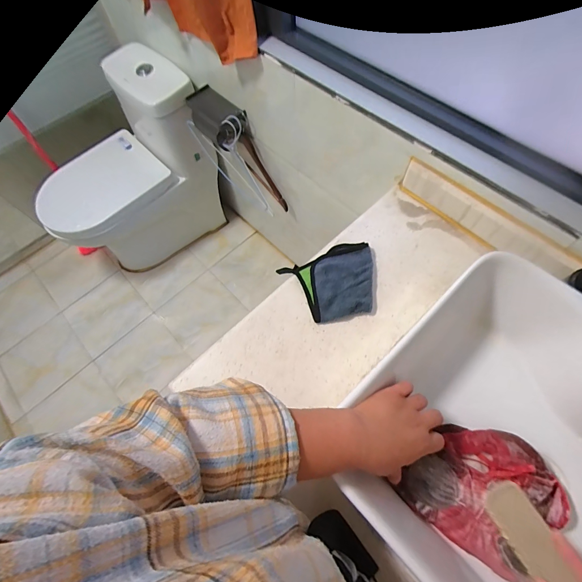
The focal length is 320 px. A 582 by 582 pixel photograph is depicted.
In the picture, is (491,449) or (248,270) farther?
(248,270)

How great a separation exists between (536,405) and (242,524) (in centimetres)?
42.4

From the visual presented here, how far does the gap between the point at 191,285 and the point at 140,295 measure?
223mm

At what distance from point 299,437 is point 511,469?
29.4 cm

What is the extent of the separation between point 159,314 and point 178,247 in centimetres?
32.9

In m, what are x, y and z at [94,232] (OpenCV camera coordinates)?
(-0.698, -0.208, 1.129)

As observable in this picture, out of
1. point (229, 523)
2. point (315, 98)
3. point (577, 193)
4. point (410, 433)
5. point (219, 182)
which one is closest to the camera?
point (229, 523)

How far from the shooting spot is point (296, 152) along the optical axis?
2.865 ft

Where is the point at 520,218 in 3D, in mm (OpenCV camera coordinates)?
(365, -116, 504)

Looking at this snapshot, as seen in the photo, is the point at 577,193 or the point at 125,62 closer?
the point at 577,193

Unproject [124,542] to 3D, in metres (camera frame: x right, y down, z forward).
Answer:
(-0.086, 0.130, 0.163)

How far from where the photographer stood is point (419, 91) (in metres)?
0.595

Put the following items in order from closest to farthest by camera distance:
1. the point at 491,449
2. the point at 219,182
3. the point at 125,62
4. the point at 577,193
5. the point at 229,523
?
the point at 229,523, the point at 491,449, the point at 577,193, the point at 125,62, the point at 219,182

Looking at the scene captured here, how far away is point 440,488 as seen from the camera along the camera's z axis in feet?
1.210

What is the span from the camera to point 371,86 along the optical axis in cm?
61.8

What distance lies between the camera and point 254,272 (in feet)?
4.631

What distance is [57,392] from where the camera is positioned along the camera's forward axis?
3.994ft

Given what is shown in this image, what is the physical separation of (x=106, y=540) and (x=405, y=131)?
2.134 ft

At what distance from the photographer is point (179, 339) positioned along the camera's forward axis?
125.2 cm

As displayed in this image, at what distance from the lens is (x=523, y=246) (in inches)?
20.67

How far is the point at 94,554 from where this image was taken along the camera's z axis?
15.1 cm

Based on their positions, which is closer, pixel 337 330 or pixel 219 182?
pixel 337 330

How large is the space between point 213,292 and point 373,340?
3.247 feet
